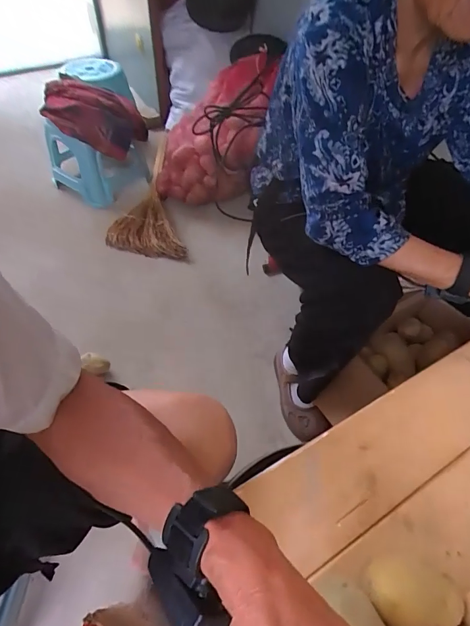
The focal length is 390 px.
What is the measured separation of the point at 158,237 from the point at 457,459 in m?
1.023

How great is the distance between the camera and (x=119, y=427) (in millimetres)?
316

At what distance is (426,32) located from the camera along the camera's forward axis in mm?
536

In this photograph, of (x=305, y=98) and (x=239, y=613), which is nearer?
(x=239, y=613)

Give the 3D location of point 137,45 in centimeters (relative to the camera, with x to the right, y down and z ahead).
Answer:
(-42.1, -115.4, 166.3)

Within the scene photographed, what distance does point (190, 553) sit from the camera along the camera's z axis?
9.90 inches

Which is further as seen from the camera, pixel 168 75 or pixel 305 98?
pixel 168 75

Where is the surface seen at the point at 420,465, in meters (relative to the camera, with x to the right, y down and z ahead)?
(0.207, 0.170, 0.431)

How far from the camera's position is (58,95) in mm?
1230

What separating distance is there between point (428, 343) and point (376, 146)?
445 millimetres

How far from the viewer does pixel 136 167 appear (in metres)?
1.430

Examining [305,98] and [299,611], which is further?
[305,98]

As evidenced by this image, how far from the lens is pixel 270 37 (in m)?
1.447

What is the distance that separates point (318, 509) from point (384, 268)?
1.136 feet

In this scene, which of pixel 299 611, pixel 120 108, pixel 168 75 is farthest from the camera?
pixel 168 75

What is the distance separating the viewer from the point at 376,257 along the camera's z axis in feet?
1.821

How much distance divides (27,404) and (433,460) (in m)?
0.421

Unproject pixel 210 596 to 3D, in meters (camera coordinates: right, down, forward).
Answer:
(-0.016, 0.191, 0.260)

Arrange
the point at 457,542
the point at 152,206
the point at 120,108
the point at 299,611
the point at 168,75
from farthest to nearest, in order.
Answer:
1. the point at 168,75
2. the point at 152,206
3. the point at 120,108
4. the point at 457,542
5. the point at 299,611

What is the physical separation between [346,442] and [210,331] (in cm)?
69.6

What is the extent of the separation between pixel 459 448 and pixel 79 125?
127.1 centimetres

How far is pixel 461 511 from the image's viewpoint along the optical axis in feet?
1.329

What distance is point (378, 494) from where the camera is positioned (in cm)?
40.5
